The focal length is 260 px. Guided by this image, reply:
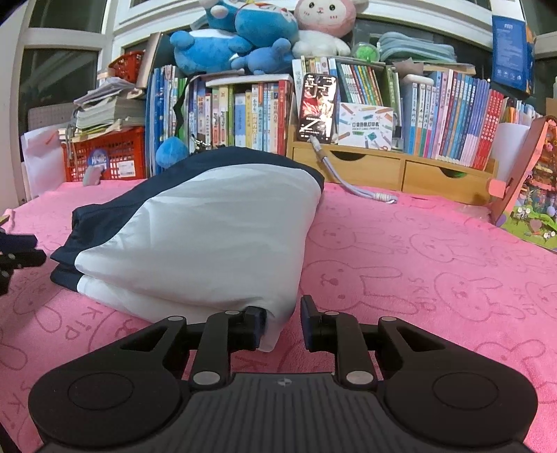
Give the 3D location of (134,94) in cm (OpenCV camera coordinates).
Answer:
(-37.4, -35.9, 49.0)

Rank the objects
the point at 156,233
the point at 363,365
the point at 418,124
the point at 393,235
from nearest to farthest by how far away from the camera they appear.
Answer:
the point at 363,365 → the point at 156,233 → the point at 393,235 → the point at 418,124

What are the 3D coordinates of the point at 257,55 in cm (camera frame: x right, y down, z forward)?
(-6.2, -41.6, 47.7)

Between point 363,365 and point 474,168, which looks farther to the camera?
point 474,168

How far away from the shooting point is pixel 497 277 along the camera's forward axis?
0.724ft

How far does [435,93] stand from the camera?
423 mm

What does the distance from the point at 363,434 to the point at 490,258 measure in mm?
337

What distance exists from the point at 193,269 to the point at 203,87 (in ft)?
1.764

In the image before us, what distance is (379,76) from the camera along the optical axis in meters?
0.482

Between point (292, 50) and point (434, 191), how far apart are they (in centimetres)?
45.2

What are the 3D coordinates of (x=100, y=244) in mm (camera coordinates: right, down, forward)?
(-163, 3, 187)

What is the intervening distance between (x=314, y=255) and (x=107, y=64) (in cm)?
103.4

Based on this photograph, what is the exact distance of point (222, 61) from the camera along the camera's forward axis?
0.485m

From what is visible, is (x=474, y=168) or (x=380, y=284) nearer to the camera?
(x=380, y=284)

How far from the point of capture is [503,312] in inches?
6.68

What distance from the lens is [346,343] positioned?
0.238 ft

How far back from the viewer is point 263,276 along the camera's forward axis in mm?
135

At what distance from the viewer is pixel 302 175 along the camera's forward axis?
33.1 centimetres

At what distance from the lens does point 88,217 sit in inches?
7.69

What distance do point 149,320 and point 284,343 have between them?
92 millimetres

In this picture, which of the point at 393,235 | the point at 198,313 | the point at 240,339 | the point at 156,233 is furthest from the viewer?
the point at 393,235

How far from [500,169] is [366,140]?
0.321 meters

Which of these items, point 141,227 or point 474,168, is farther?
point 474,168
